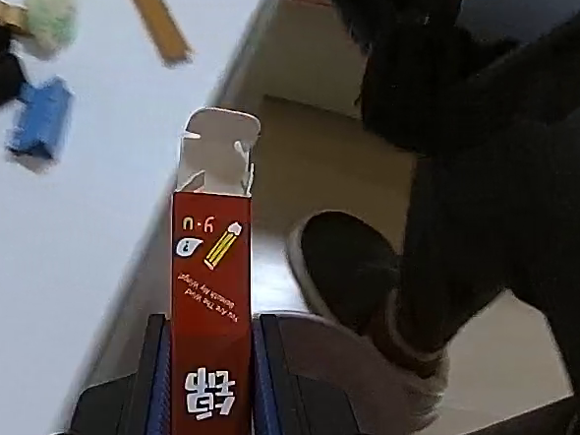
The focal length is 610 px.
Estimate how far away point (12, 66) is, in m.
0.247
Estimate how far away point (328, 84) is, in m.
0.701
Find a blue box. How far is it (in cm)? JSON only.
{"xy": [41, 117], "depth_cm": 24.2}
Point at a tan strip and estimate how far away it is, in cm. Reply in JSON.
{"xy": [159, 16], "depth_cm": 27.8}
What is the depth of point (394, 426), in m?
0.456
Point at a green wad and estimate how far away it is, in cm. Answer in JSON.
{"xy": [54, 9], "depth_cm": 26.4}
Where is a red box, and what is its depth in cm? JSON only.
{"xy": [211, 311], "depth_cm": 11.3}
